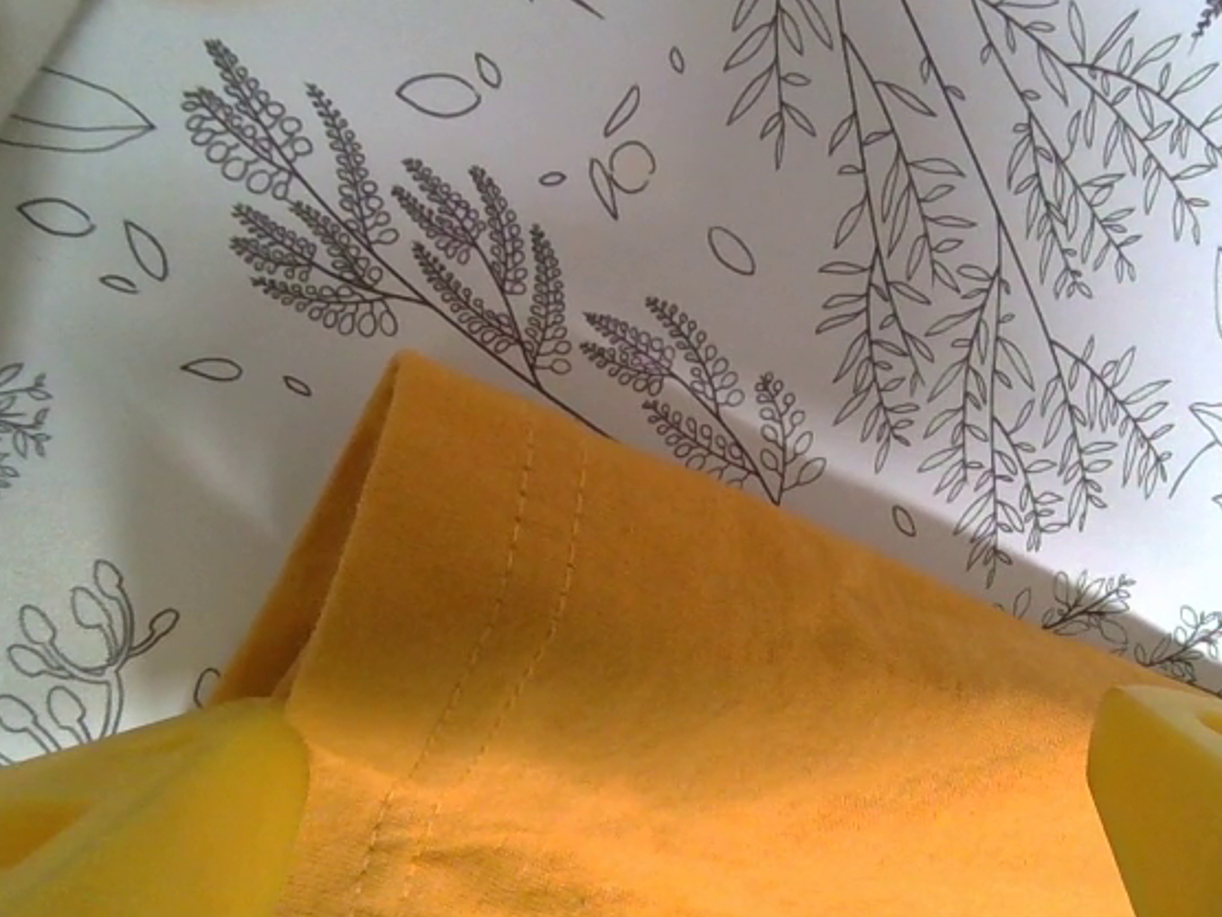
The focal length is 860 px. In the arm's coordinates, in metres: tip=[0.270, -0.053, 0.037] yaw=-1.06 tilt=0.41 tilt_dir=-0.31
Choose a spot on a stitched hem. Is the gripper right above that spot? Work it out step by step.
Stitched hem: at (519, 614)
Going straight down, the gripper lands at: (692, 725)
Offset right in the picture ≈ -0.018 m
Offset up in the picture ≈ 0.016 m
Picture right, in the arm's axes = (cos(yaw), sin(yaw)) = (cos(-1.06), sin(-1.06)) = (0.489, -0.872)
Picture up, in the arm's axes = (-sin(yaw), cos(yaw)) = (0.872, 0.489)
Move = offset right · picture right + offset up · picture up = -0.018 · (0.489, -0.872) + 0.016 · (0.872, 0.489) = (0.005, 0.024) m
Target = tip + move = (0.270, -0.053) + (0.005, 0.024) = (0.275, -0.029) m
Distance to move = √(0.005² + 0.024²) = 0.025 m
Lined up (within 0.02 m)? 0.025 ≥ 0.02, so no
